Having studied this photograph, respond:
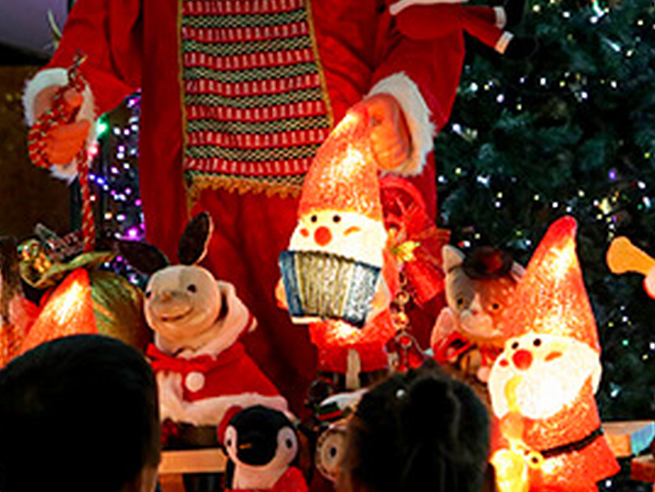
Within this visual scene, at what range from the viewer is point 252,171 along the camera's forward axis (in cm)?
415

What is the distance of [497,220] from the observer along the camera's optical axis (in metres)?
6.64

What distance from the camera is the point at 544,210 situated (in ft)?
21.9

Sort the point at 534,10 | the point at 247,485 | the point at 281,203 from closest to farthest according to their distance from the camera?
1. the point at 247,485
2. the point at 281,203
3. the point at 534,10

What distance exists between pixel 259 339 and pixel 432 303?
42 cm

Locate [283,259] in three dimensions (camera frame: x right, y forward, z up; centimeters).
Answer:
(-9, 364, -3)

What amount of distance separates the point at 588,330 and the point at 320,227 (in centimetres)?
60

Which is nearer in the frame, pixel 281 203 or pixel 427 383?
pixel 427 383

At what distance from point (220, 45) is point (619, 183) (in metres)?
2.92

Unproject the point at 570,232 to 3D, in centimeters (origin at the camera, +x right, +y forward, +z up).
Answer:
(51, 359, 3)

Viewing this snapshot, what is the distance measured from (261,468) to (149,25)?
1.32 metres

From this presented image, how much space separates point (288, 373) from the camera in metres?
4.16

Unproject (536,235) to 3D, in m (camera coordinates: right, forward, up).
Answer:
(0.81, 6.68, 0.04)

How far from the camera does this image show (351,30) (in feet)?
13.8

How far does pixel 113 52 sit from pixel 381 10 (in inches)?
26.1

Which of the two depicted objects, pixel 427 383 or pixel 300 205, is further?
pixel 300 205

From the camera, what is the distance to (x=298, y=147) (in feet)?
13.6

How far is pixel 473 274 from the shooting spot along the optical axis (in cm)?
385

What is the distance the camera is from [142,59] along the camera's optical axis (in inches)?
171

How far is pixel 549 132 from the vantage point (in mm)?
6473

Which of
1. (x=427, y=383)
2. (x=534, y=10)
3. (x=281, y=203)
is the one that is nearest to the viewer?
(x=427, y=383)

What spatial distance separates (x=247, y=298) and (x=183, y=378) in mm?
476

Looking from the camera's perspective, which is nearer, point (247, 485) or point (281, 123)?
point (247, 485)
